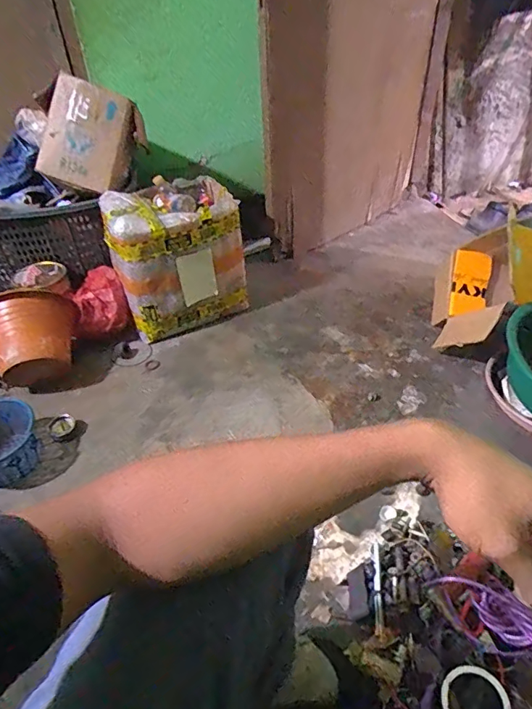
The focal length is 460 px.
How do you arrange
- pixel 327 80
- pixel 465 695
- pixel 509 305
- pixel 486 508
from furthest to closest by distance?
1. pixel 327 80
2. pixel 509 305
3. pixel 465 695
4. pixel 486 508

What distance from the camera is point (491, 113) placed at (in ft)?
6.009

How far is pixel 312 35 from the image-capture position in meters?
1.257

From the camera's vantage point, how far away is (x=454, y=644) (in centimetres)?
65.1

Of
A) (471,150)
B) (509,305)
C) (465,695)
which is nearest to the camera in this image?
(465,695)

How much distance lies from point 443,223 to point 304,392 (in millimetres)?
1060

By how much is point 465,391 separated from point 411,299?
361 millimetres

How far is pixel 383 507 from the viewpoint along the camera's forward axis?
35.15 inches

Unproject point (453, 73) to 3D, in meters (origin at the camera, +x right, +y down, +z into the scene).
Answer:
(0.675, -1.012, 1.674)

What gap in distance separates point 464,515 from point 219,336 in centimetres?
105.3

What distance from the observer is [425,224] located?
1780 millimetres

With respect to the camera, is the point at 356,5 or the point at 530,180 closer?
the point at 356,5

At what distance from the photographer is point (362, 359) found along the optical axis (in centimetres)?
120.1

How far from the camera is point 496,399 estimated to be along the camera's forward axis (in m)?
1.060

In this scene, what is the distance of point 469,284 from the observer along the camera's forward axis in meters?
1.207

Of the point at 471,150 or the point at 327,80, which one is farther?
the point at 471,150

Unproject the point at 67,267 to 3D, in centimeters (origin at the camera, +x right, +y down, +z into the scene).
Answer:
(-57.0, -25.0, 133.2)

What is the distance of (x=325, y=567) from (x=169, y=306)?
739 mm

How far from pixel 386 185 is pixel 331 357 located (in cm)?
88.1

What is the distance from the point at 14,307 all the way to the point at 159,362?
0.359m

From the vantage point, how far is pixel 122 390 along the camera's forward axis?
1152 millimetres

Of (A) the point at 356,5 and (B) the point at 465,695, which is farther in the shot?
(A) the point at 356,5

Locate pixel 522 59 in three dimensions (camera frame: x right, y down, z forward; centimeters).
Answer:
(96.1, -110.5, 174.2)
